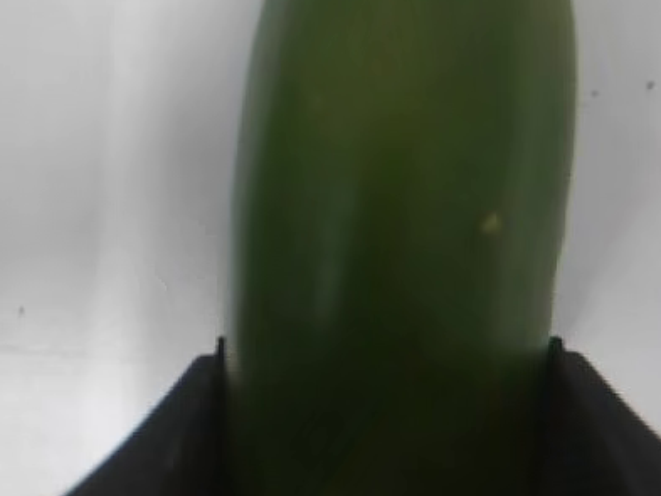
### Pixel column 639, row 175 vs pixel column 174, row 443: how much deeper into the scene is the first?
about 1.2 in

### does the cucumber seen at column 404, row 195 sit closer to the lens than pixel column 187, row 214 does
yep

### I want the one farther from the camera, pixel column 611, row 138 or pixel column 475, row 7.
pixel column 611, row 138

### Estimate the distance from the camera to pixel column 288, row 246.
about 3.4 in

